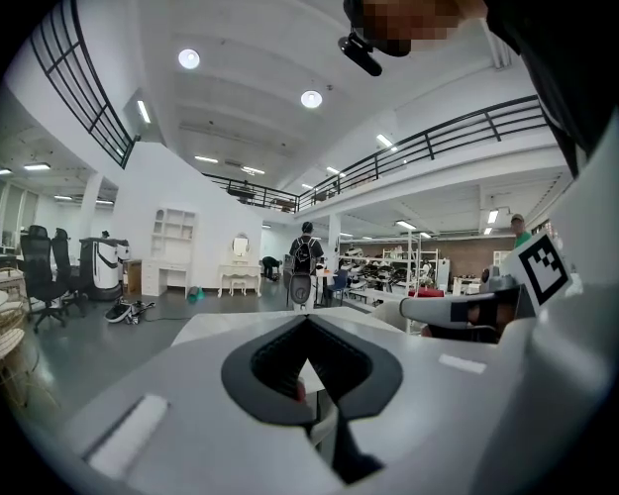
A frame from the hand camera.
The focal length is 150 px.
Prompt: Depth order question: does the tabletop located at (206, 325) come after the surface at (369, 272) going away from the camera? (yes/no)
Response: no

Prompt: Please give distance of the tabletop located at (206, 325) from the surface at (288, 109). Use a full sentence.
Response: The 3D distance between the tabletop located at (206, 325) and the surface at (288, 109) comes to 19.6 feet.

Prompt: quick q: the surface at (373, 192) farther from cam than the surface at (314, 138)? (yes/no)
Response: no

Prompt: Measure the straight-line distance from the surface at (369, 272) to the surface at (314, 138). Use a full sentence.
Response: Between the surface at (369, 272) and the surface at (314, 138), the distance is 18.1 feet.

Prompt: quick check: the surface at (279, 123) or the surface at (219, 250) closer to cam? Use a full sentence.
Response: Depth-wise, of the surface at (279, 123) and the surface at (219, 250), the nearer is the surface at (219, 250).

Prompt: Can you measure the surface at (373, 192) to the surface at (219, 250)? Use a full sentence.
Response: The distance separating the surface at (373, 192) and the surface at (219, 250) is roughly 12.4 feet.

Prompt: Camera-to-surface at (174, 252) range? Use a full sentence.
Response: The z-distance from the camera to the surface at (174, 252) is 8.6 feet.

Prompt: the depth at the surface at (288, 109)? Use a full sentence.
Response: From the viewpoint of this photo, the surface at (288, 109) is 12.5 feet away.

